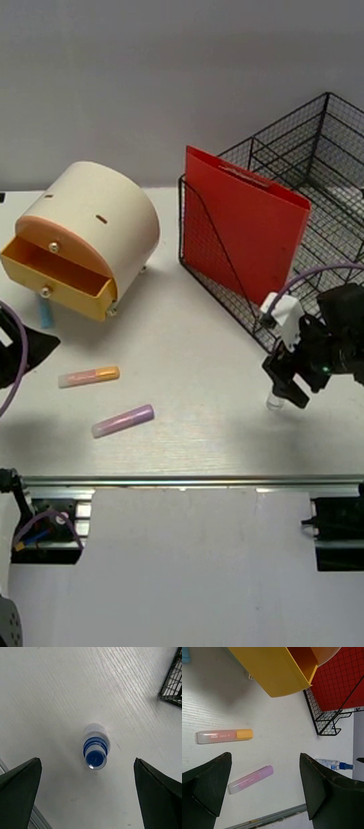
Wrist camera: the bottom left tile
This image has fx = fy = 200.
Tell me how far the end effector's fingertips are from the small blue-capped bottle seen at (x=95, y=753). (Unit: m) -> 0.010 m.
